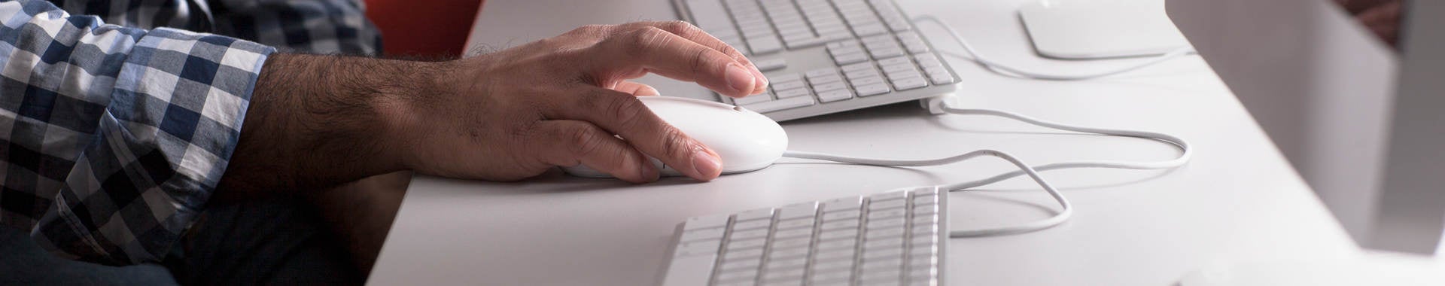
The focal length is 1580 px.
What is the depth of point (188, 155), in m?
0.773
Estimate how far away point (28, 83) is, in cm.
77.5
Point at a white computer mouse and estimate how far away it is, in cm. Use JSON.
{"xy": [716, 132], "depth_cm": 75.1}
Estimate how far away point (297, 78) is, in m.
0.830
